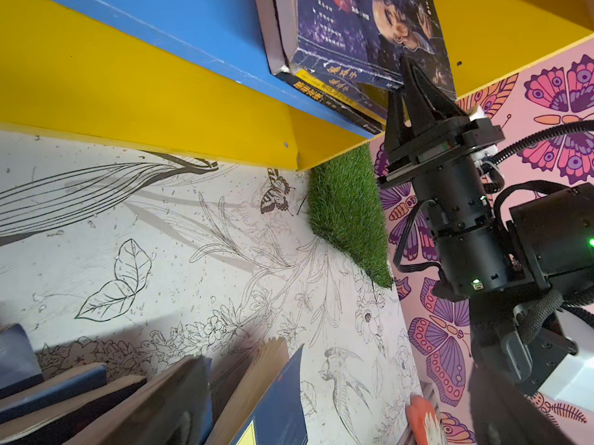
Is the robot's tool lined up with the top book seen at (356, 14), allowing 0.05 metres of error? True or false?

False

Tell me the along-axis distance from the gripper's tips to the top book seen at (356, 14). (in m)

Roughly 0.224 metres.

